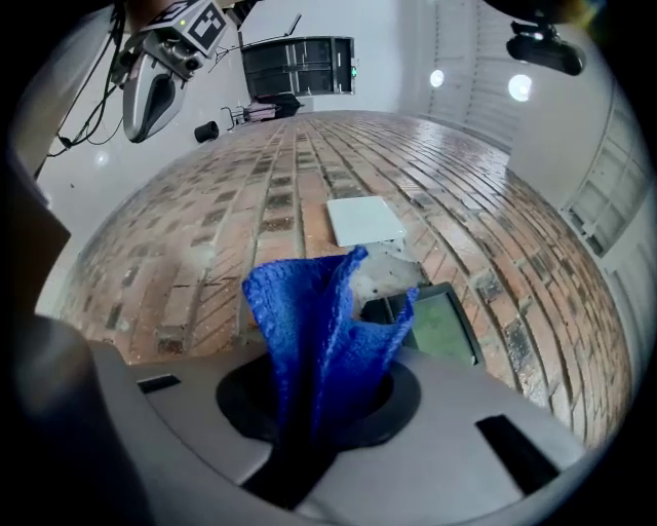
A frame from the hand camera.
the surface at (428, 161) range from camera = 37.4 centimetres.
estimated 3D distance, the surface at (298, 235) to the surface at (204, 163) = 75.2 centimetres.
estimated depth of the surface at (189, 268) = 16.8 centimetres.
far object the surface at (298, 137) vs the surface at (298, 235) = The surface at (298, 137).
